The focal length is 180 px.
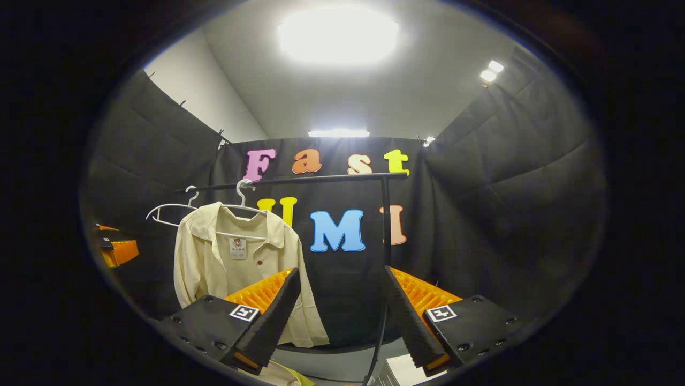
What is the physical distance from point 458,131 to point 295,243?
3.207 ft

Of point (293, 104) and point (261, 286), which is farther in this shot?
point (293, 104)

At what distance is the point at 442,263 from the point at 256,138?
3.41 meters

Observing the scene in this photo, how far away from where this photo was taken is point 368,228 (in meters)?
1.05

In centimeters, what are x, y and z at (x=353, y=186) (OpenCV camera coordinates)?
(6.7, -8.0, 116.8)

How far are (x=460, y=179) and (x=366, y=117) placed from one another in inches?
95.63

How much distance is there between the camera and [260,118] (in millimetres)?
2606

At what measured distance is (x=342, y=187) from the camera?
116.2 centimetres

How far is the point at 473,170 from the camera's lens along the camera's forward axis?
2.040 ft

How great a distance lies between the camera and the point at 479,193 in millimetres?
605

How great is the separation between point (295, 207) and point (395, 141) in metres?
1.01

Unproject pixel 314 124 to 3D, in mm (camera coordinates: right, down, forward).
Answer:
(-546, -1528, 2895)

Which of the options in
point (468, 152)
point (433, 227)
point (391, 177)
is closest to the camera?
point (391, 177)

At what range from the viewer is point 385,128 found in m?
2.91

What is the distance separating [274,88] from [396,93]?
1.85 meters

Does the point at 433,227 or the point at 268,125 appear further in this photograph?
the point at 268,125

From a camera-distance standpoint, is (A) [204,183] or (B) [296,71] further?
(B) [296,71]

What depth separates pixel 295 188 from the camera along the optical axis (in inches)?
45.27

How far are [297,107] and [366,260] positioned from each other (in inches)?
108.04

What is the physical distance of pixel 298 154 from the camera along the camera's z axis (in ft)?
4.18

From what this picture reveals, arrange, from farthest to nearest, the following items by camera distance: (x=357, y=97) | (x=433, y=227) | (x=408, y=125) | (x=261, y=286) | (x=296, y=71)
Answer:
(x=408, y=125), (x=357, y=97), (x=296, y=71), (x=433, y=227), (x=261, y=286)

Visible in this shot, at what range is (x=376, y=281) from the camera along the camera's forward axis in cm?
92.4

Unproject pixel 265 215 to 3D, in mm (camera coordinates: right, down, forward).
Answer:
(-242, 63, 486)
